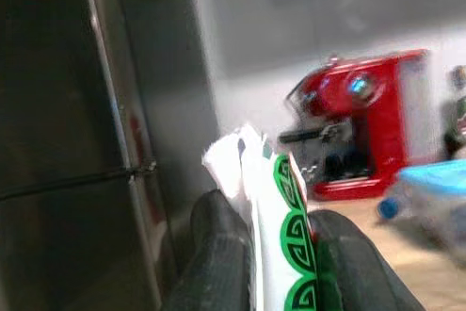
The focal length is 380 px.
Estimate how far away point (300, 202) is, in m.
0.090
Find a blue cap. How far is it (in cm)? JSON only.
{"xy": [388, 208], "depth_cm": 52.3}
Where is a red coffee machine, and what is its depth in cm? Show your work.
Position in the image: (369, 123)
Opposite edges: (352, 60), (366, 197)
Apparent size = sqrt((366 - 352)**2 + (197 - 60)**2) = 138 px
Actual size ~ 25.2 cm
Depth = focal length * actual size / apparent size = 380 * 25.2 / 138 = 69.4 cm
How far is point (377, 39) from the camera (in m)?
0.881
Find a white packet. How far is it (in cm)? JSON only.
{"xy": [264, 188], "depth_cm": 8.8}
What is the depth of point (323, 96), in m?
0.699
